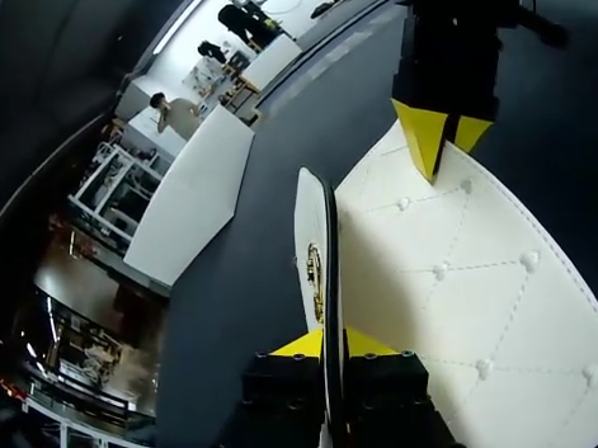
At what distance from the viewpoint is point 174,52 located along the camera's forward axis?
433.5 centimetres

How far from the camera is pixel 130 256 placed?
0.562 meters

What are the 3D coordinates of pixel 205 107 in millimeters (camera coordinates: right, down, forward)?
(-2083, -2502, 5182)

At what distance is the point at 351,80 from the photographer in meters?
0.454

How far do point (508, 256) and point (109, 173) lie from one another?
4464 millimetres

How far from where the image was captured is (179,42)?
13.782 feet

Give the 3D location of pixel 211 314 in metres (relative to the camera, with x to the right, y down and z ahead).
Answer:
(-0.134, 0.132, 0.372)

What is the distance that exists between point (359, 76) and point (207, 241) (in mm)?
435

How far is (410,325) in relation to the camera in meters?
0.113

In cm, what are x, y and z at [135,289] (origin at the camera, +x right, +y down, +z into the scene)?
(-232.5, 88.0, 318.4)

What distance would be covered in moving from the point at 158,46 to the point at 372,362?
6.193 m

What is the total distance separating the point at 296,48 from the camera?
1238 mm

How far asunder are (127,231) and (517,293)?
12.665 feet

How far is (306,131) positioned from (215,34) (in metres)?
5.451

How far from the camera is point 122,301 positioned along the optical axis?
3550 millimetres

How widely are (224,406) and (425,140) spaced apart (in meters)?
0.313

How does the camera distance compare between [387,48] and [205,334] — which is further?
[387,48]

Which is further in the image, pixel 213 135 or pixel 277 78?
pixel 277 78

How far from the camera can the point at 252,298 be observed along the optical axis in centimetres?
30.6

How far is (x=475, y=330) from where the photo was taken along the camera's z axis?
0.084 metres

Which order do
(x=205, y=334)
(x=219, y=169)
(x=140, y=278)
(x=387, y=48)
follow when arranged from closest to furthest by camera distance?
(x=205, y=334), (x=387, y=48), (x=219, y=169), (x=140, y=278)

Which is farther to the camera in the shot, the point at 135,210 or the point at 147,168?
the point at 147,168

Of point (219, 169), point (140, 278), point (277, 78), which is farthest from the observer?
point (140, 278)
